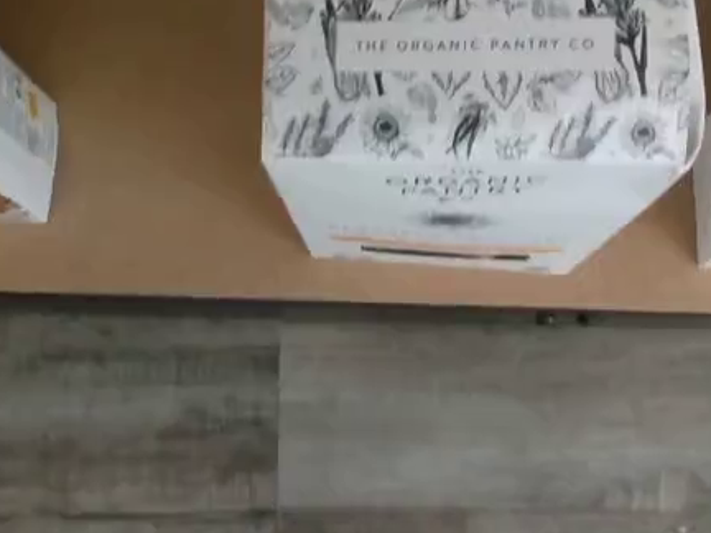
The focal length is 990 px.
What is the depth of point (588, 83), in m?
0.274
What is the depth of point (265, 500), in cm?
51.3
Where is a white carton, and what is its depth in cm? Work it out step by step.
Location: (473, 111)
Edge pixels: (264, 100), (701, 122)
Size in pixels = sqrt((701 - 264)**2 + (122 - 100)**2) = 438 px
Real size ~ 12.2 cm
Distance from the camera = focal length * real size / size in pixels = 990 * 12.2 / 438 = 27.6 cm
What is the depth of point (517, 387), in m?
0.519
